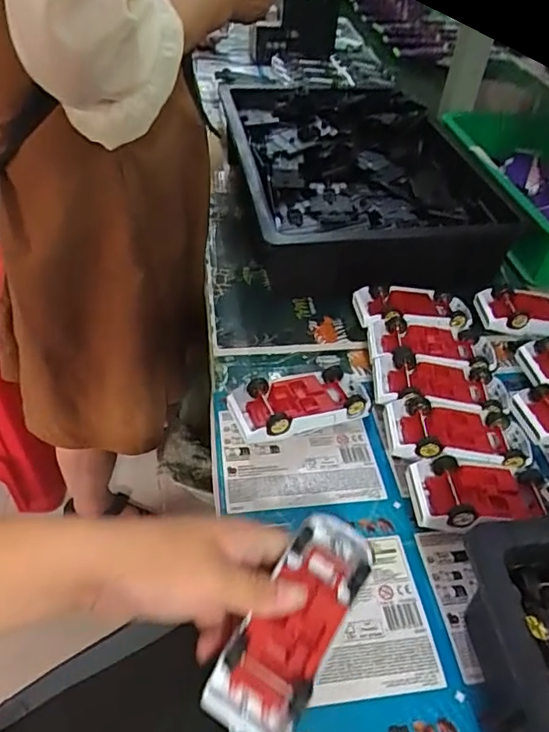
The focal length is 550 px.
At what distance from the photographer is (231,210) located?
787 millimetres

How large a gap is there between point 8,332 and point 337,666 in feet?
1.974

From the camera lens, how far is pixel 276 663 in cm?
32.7

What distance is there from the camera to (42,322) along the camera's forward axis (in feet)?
2.047

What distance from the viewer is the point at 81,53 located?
0.406 meters

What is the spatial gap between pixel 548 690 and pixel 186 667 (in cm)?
33.8

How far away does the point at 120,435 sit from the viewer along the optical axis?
2.346 feet

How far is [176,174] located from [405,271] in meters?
0.285

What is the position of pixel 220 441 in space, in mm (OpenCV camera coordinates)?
(-49, 68, 491)

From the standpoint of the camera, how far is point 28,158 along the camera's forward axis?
1.693ft

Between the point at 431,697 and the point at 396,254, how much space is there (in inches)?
16.89

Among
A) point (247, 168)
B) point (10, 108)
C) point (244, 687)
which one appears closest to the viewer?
point (244, 687)

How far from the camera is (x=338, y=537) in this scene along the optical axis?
1.200ft

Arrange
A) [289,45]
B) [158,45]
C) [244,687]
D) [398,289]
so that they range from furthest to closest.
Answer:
1. [289,45]
2. [398,289]
3. [158,45]
4. [244,687]

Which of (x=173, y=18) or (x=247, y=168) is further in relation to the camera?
(x=247, y=168)

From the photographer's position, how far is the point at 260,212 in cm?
62.8

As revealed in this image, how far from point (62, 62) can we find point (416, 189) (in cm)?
48.1

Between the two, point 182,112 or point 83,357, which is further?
point 83,357

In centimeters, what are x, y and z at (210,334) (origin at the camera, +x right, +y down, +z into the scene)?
(-7.0, -3.4, 59.4)

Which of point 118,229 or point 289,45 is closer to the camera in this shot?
point 118,229

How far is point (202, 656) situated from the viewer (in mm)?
337

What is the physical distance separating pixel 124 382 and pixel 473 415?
403 mm

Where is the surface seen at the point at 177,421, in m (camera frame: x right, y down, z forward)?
(-0.180, 0.102, 1.018)
